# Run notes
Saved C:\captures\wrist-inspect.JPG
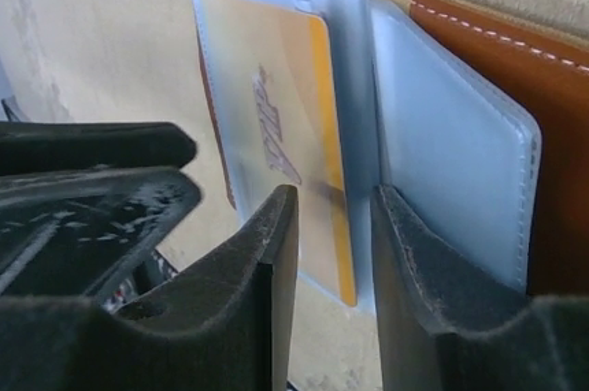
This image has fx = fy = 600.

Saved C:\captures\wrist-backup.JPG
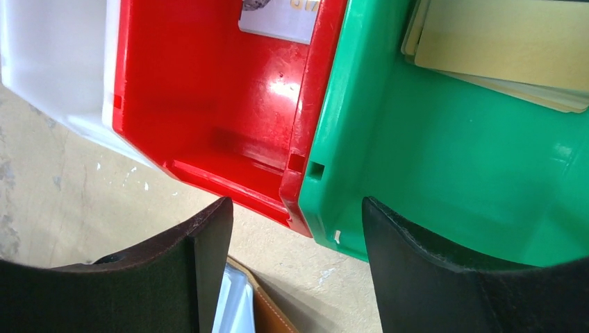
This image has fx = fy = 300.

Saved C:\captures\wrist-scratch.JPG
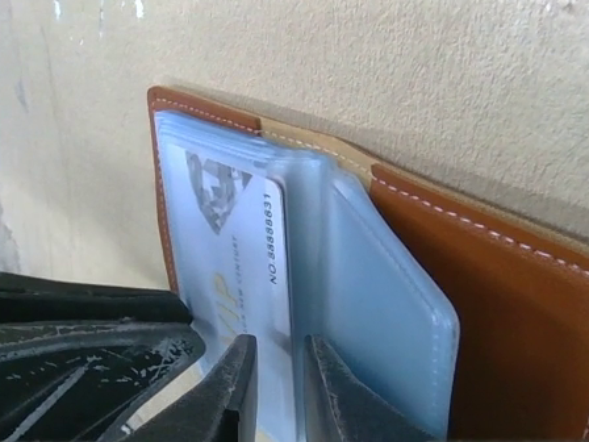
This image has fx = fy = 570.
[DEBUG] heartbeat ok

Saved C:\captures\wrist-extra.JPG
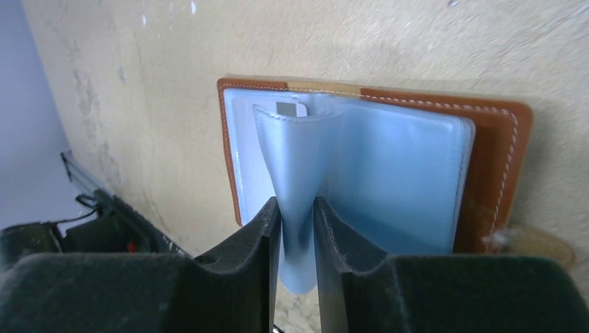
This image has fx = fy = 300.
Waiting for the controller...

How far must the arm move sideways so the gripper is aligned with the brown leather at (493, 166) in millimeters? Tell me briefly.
For the brown leather at (493, 166): 65 mm right.
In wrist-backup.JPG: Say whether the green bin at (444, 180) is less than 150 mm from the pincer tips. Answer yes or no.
yes
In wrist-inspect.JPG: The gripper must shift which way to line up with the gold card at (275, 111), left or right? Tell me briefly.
My answer: left.
